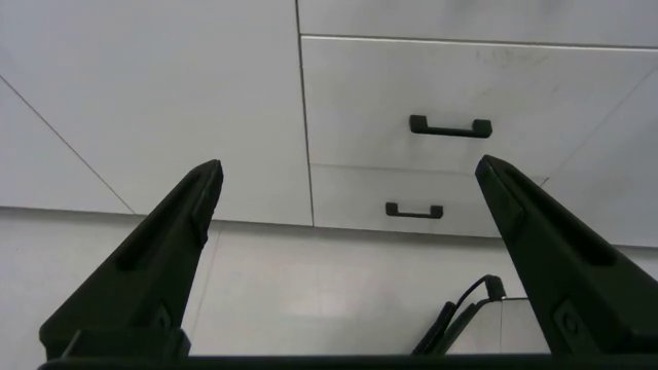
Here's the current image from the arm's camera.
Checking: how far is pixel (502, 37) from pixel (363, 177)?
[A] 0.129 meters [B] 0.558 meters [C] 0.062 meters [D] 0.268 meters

[D] 0.268 meters

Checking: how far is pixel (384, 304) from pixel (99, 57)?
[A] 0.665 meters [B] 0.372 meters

[A] 0.665 meters

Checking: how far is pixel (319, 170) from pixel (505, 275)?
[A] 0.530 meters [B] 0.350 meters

[A] 0.530 meters

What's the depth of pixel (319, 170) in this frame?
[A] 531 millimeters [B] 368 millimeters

[A] 531 millimeters

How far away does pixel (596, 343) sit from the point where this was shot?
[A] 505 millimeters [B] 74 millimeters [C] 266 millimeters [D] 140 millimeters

[B] 74 millimeters

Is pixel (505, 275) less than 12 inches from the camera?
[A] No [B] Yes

[A] No

